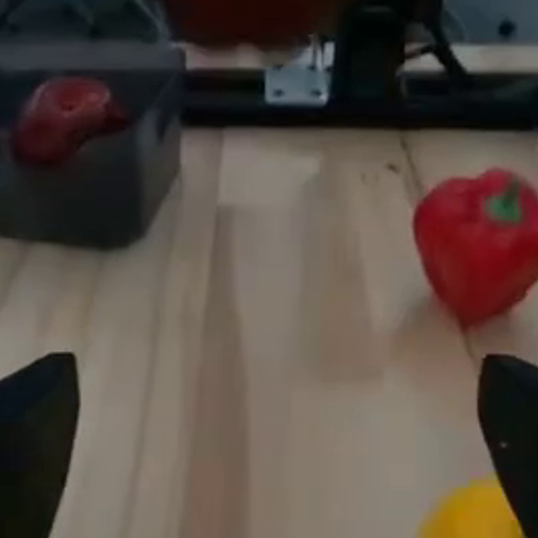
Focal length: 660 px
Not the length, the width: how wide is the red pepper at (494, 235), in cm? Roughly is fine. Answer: approximately 7 cm
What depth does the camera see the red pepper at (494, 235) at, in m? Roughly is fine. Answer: approximately 0.31 m
